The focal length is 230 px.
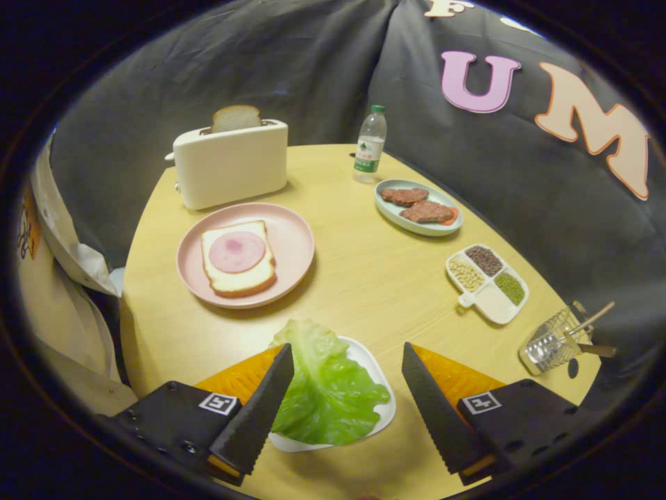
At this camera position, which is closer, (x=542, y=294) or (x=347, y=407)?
(x=347, y=407)

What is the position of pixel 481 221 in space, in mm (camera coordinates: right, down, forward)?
(359, -86, 466)

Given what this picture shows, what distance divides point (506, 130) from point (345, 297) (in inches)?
22.09

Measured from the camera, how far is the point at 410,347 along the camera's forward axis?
12.8 cm

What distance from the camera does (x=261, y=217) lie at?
0.375 m

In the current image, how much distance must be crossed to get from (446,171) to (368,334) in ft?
1.982

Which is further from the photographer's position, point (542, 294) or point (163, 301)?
point (542, 294)

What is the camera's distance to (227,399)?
2.53 inches

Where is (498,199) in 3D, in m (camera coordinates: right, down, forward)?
(0.420, -0.156, 0.460)

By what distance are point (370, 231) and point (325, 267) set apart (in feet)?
0.403

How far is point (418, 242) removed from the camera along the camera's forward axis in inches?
15.40

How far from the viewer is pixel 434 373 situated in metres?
0.092

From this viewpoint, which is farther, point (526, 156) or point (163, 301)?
point (526, 156)

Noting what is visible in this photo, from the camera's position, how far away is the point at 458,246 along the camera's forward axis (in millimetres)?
392

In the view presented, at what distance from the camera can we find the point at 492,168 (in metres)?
0.440

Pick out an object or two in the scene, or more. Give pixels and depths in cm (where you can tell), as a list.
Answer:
- pink plate [292,239]: 35.1 cm
- leafy greens [320,386]: 17.1 cm
- white tray [376,375]
- bread [244,282]: 27.1 cm
- slice [236,119]: 32.9 cm
- toaster [231,167]: 35.5 cm

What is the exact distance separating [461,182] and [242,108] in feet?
1.974

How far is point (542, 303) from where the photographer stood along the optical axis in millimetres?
285
